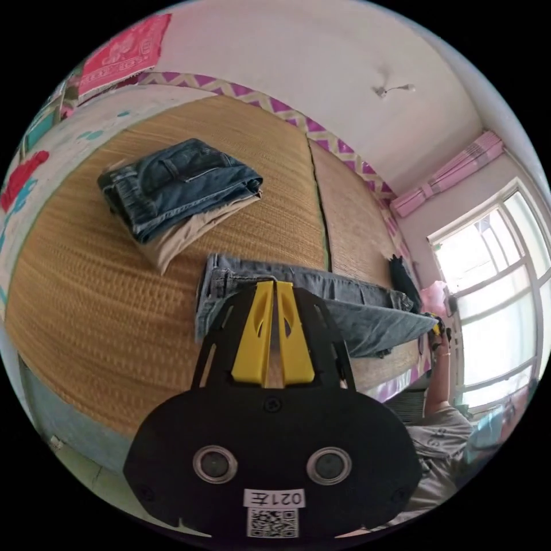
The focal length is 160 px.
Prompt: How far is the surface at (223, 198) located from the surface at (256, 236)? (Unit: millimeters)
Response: 166 mm

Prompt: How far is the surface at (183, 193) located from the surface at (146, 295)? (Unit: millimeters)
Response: 272 mm

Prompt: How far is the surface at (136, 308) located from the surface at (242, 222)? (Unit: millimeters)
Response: 411 mm

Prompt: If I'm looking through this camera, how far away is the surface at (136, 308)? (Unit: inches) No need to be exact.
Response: 11 in

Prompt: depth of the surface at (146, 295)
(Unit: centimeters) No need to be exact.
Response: 31 cm

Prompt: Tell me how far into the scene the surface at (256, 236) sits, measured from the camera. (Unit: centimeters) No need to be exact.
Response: 54 cm

